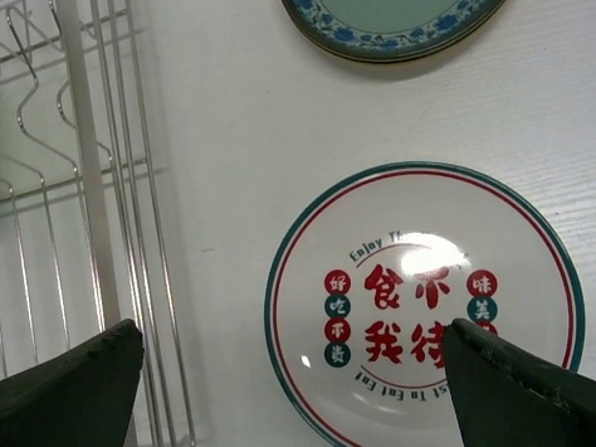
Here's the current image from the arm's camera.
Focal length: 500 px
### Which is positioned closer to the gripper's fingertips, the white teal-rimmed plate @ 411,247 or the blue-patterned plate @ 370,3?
white teal-rimmed plate

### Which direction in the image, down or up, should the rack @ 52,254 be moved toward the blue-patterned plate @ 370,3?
up

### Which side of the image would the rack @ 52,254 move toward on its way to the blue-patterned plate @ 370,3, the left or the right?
right

